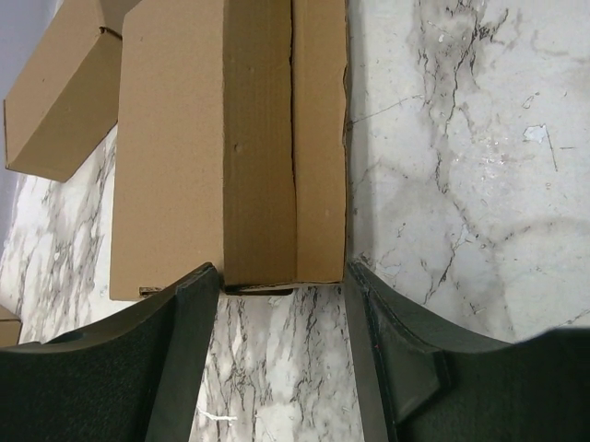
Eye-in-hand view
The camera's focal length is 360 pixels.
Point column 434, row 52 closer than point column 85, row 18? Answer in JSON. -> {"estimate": true}
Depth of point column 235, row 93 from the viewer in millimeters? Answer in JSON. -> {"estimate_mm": 169}
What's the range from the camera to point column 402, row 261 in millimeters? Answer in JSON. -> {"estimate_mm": 162}
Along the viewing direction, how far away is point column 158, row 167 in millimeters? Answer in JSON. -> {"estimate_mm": 185}
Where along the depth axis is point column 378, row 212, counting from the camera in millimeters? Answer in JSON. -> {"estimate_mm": 172}
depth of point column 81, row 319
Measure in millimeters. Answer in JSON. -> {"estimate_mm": 314}
